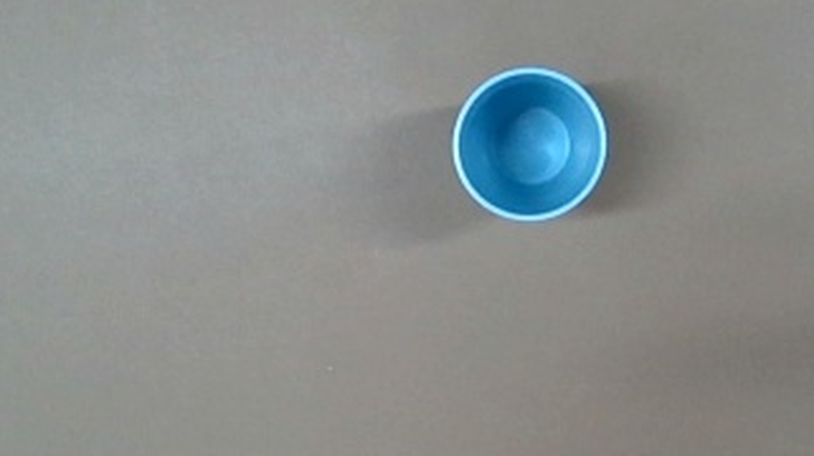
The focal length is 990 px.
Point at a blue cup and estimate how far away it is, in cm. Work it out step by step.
Position in the image: (528, 133)
Edges: (452, 144), (607, 144)
Apparent size = 607 - 452 = 155 px
Actual size ≈ 8.6 cm
Distance = focal length * actual size / apparent size = 990 * 8.6 / 155 = 54.9 cm
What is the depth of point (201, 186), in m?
0.606
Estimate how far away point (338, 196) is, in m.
0.607
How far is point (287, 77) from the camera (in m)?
0.598
